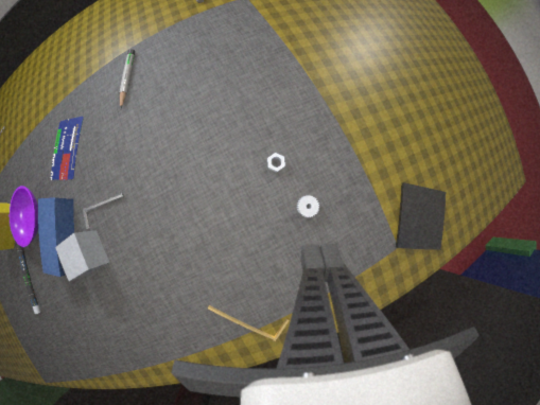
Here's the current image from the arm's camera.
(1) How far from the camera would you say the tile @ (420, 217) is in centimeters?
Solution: 23.2 centimeters
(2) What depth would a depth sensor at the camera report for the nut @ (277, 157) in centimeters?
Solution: 22.4 centimeters
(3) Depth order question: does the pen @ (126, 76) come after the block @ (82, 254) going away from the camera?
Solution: yes
